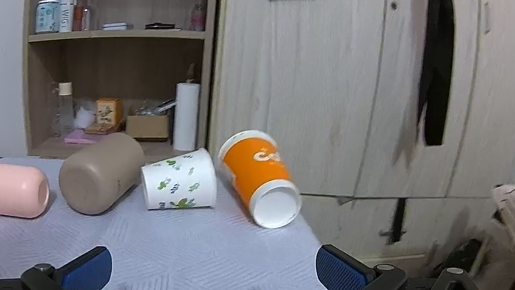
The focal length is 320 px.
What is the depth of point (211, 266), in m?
0.29
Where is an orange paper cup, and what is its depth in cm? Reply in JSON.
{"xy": [259, 176], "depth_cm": 36.8}
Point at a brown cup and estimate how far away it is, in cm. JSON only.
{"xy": [101, 178], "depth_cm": 32.8}
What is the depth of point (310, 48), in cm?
63.7
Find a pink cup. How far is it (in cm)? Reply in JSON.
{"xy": [5, 190], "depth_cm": 30.2}
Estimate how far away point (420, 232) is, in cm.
85.2
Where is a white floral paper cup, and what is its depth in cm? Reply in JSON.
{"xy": [180, 185], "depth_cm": 36.2}
